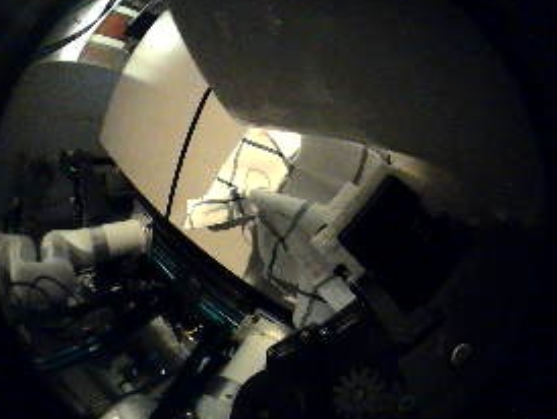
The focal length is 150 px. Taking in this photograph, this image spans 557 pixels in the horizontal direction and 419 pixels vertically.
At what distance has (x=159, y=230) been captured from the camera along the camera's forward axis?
344 mm

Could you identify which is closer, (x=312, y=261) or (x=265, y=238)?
(x=312, y=261)

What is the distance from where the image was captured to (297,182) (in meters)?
0.133

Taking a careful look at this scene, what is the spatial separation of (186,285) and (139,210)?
0.259 metres

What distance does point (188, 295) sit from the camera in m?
0.335

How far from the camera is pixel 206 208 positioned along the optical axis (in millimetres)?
136

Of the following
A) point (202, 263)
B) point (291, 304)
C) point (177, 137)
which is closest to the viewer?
point (291, 304)

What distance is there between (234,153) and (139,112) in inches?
16.44

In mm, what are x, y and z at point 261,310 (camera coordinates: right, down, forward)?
(-30, 189, 256)

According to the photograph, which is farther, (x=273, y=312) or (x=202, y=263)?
(x=202, y=263)

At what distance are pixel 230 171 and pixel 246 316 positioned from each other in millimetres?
274

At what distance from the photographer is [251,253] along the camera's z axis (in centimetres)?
20.1

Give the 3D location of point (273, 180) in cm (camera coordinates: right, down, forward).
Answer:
(-0.5, -2.8, 14.7)

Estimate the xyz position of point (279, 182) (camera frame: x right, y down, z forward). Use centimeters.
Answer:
(0.1, -2.6, 14.5)

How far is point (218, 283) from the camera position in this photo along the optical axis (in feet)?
0.975

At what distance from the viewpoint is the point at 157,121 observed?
0.249 meters

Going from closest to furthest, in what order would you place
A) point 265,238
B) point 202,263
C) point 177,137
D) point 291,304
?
point 265,238 < point 291,304 < point 177,137 < point 202,263

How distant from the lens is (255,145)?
14.3 cm

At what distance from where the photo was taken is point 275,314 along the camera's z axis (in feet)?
0.822

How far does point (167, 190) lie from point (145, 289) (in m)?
0.375

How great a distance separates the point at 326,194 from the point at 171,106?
1.120ft

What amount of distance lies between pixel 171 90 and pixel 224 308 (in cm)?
50.4
